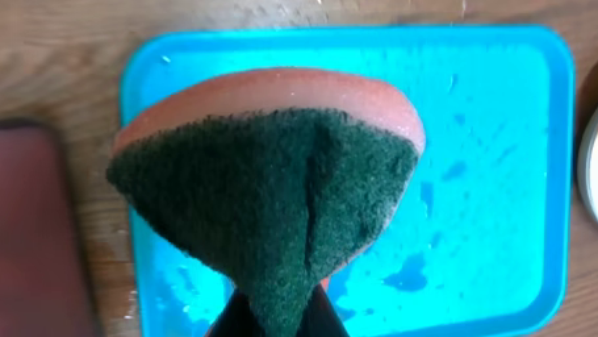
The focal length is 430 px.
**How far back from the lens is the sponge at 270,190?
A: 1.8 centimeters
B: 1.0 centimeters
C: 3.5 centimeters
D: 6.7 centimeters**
D

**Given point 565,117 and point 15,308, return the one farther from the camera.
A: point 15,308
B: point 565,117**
B

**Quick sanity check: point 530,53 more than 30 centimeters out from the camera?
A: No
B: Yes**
B

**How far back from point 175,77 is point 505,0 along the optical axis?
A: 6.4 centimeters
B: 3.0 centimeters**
A

